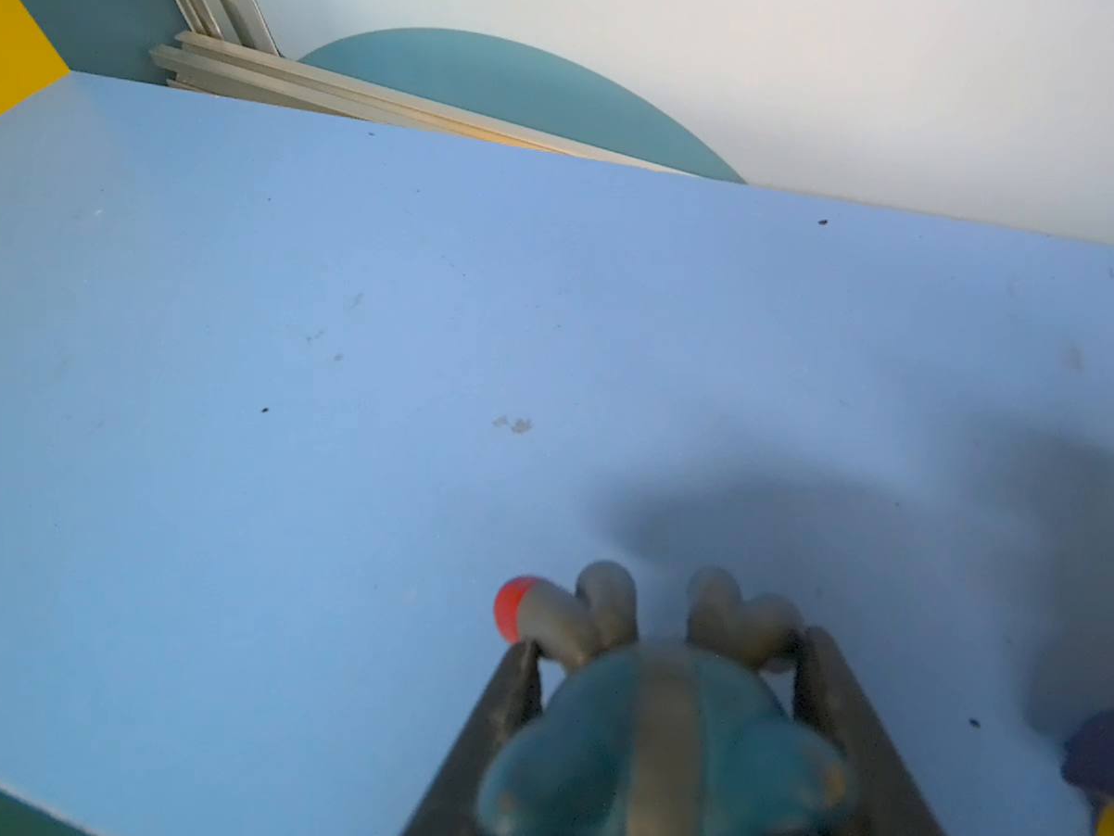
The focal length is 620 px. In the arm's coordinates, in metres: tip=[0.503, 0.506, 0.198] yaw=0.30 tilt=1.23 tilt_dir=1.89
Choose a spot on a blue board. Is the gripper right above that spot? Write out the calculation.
Blue board: at (231, 383)
Spot straight below the gripper: (644, 682)
Gap right in the picture ~ -0.118 m
Gap up in the picture ~ 0.081 m
Picture right, in the arm's axes = (cos(yaw), sin(yaw)) = (cos(0.30), sin(0.30)) = (0.955, 0.296)
Picture up, in the arm's axes = (-sin(yaw), cos(yaw)) = (-0.296, 0.955)
Move = gap right * picture right + gap up * picture up = -0.118 * (0.955, 0.296) + 0.081 * (-0.296, 0.955) = (-0.137, 0.042) m
Goal = tip + move = (0.503, 0.506) + (-0.137, 0.042) = (0.366, 0.548) m
Length of the move = sqrt((-0.137)**2 + 0.042**2) = 0.143 m
Lined up (within 0.02 m)? 0.143 >= 0.02, so no
